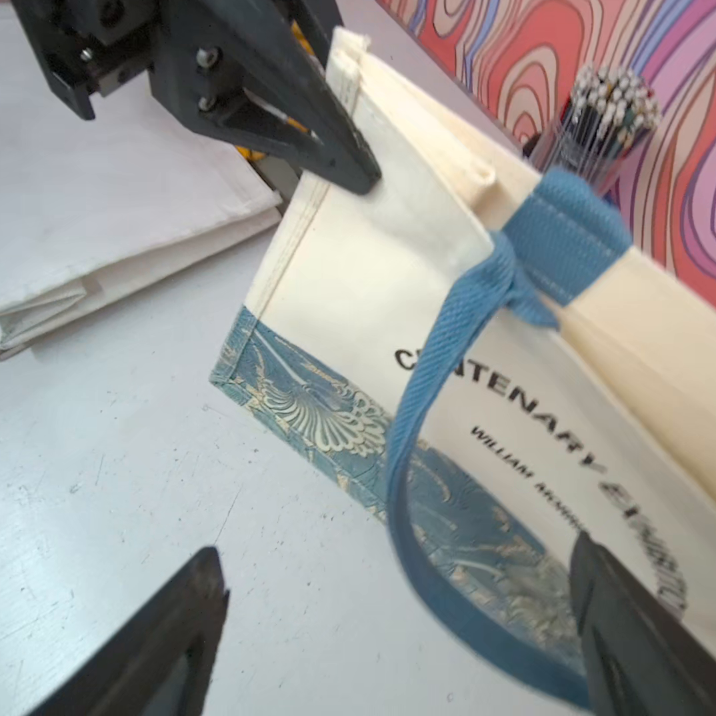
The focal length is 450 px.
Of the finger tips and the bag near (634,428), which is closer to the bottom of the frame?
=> the finger tips
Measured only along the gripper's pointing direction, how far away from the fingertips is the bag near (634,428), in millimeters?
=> 62 mm
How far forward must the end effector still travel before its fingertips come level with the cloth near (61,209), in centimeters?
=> 31.0 cm
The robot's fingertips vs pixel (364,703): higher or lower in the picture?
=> higher
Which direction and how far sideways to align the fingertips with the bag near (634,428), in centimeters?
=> right 7.9 cm
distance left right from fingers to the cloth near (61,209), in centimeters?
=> left 29.4 cm
